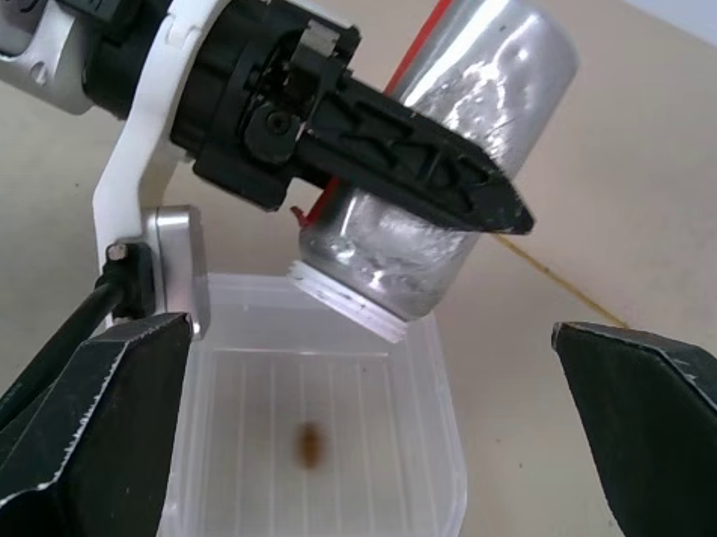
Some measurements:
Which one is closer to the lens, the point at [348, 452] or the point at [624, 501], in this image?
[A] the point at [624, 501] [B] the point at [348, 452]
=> [A] the point at [624, 501]
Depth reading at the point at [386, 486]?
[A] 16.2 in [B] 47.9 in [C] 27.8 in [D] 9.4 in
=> [D] 9.4 in
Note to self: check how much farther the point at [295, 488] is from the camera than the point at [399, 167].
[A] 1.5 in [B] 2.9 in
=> [B] 2.9 in
